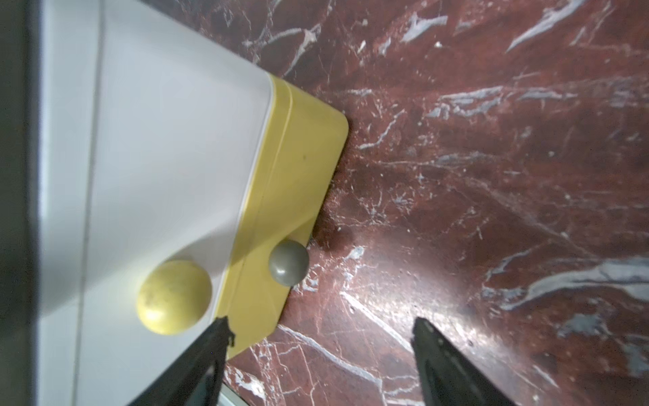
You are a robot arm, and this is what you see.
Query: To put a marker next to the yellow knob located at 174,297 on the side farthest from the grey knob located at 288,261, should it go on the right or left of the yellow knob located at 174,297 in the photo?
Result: Left.
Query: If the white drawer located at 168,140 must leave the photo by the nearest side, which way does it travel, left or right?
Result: Left.
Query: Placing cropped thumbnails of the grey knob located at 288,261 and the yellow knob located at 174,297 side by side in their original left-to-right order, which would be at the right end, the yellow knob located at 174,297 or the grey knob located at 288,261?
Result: The grey knob.
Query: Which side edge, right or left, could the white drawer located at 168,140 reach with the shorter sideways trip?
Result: Left.
